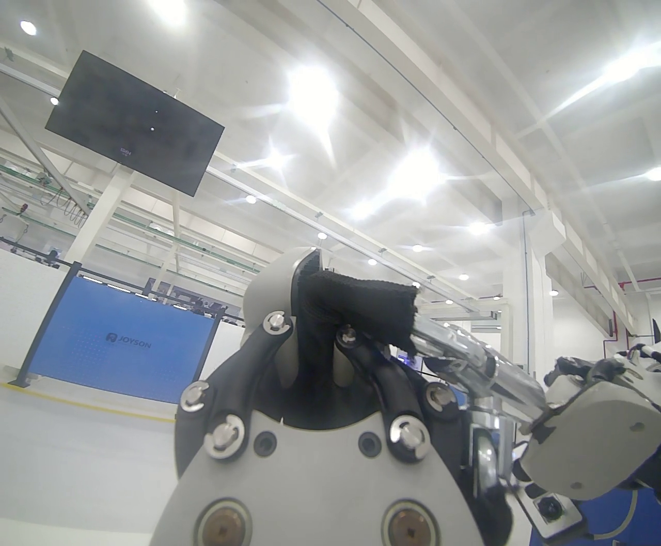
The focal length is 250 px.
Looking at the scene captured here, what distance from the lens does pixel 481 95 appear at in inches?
207.48

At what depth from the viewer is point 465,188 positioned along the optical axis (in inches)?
269.10

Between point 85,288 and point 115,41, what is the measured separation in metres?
5.751

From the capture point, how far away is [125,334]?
93.91 inches

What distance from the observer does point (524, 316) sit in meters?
6.092

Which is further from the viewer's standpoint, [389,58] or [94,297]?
[389,58]

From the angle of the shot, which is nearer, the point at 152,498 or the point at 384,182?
the point at 152,498

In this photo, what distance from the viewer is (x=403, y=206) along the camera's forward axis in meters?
7.166

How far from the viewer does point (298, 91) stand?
17.098 feet

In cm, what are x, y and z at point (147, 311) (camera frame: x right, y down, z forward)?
(-179.7, 40.0, 249.5)

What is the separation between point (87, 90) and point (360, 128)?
16.613 ft

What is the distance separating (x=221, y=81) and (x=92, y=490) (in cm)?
670.4

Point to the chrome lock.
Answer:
(465,356)

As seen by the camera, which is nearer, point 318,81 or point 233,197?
point 318,81

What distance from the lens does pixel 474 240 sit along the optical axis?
25.358ft

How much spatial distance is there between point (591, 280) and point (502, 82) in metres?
8.175

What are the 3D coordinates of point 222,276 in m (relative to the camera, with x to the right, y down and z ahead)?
(-3.515, 0.144, 8.753)

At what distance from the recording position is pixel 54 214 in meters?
6.702
